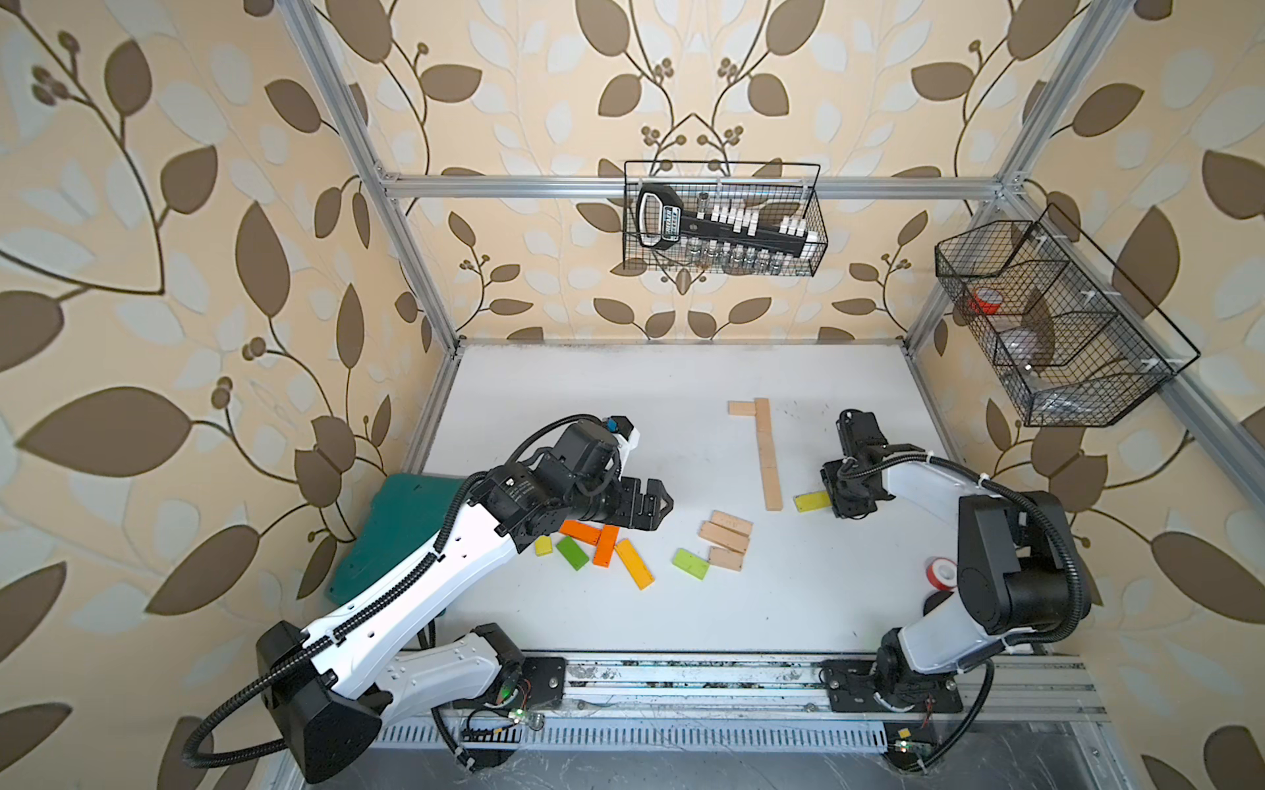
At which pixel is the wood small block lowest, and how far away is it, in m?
(720, 557), 0.878 m
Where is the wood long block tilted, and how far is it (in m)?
(763, 426), 1.063 m
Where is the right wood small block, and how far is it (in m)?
(736, 409), 1.092 m
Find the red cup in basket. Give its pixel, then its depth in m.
(987, 300), 0.822 m
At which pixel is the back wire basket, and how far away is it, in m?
(713, 218), 0.847 m
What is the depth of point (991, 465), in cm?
98.3
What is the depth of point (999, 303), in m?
0.831
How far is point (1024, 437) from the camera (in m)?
0.911
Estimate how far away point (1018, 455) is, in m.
0.919
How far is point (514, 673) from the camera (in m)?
0.659
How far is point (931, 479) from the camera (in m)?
0.584
